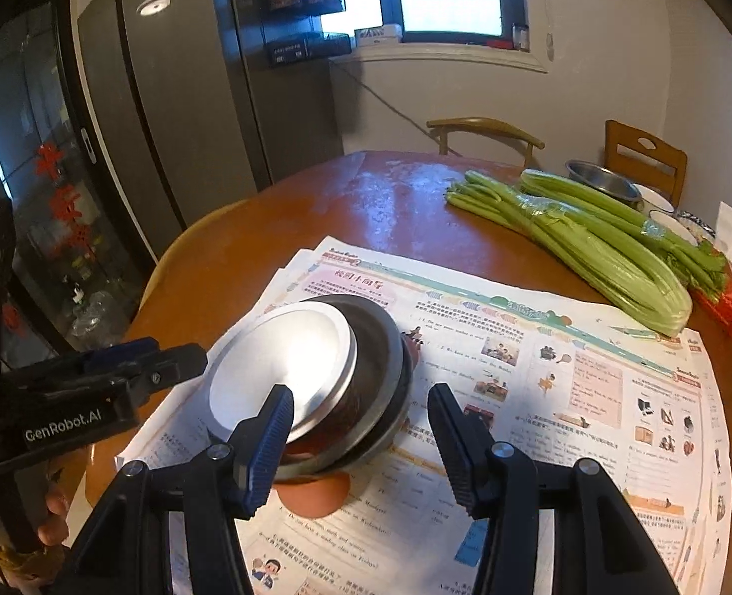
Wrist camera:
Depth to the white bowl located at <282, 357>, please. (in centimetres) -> About 20.8 cm
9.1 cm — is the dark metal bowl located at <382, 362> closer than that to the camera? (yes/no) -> No
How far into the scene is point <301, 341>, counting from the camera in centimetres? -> About 20.6 cm
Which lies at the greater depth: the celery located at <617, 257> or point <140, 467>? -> The celery located at <617, 257>
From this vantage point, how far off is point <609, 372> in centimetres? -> About 22.1 cm
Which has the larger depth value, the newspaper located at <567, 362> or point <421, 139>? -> Point <421, 139>
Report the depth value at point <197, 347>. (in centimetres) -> About 14.8 cm
